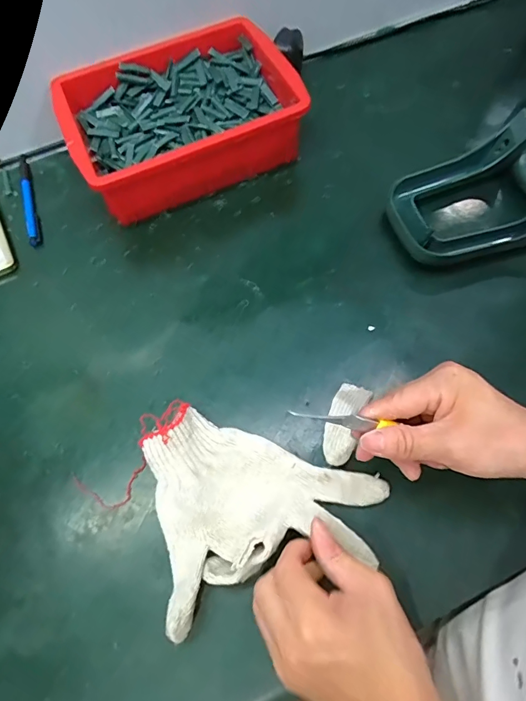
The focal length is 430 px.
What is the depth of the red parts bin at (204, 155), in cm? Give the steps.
Edge pixels: (71, 159), (298, 72)
True size ≈ 27.6 cm
Apparent size = √((298 - 71)² + (159 - 72)²) = 243 px
Depth = focal length × true size / apparent size = 430 × 27.6 / 243 = 48.8 cm
